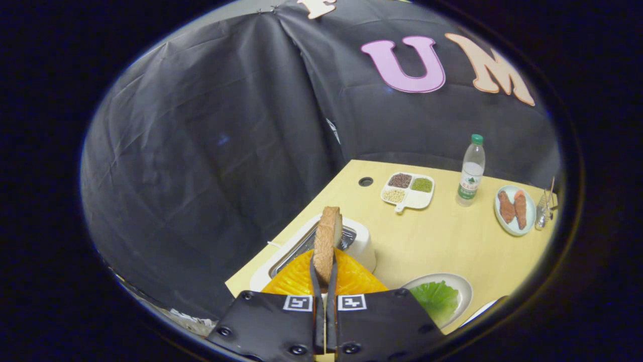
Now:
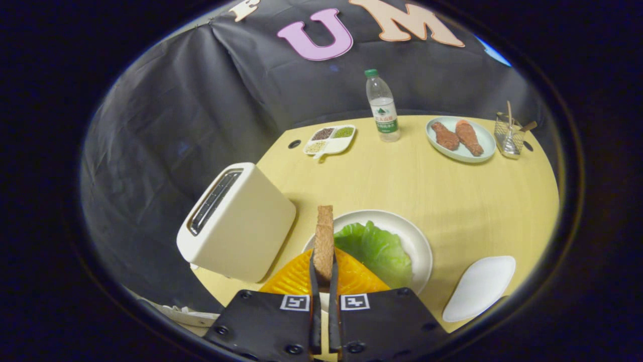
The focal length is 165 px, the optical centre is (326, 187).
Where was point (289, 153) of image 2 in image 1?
[361, 192]
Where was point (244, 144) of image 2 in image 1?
[307, 165]
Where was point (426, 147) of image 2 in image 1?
[491, 216]
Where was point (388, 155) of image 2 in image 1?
[461, 219]
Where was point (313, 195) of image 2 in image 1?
[392, 249]
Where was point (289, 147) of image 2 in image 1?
[360, 183]
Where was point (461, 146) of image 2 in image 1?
[514, 219]
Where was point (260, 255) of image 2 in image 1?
hidden
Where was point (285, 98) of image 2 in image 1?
[359, 124]
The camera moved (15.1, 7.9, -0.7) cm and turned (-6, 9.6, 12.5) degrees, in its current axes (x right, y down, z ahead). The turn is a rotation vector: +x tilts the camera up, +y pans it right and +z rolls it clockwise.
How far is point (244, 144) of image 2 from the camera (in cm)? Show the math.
Match in image 1: (307, 165)
Lens distortion: too large to triangulate
Depth ≈ 70.8 cm
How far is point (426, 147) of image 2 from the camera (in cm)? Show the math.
Match in image 1: (491, 216)
Lens distortion: too large to triangulate
Depth ≈ 35.4 cm
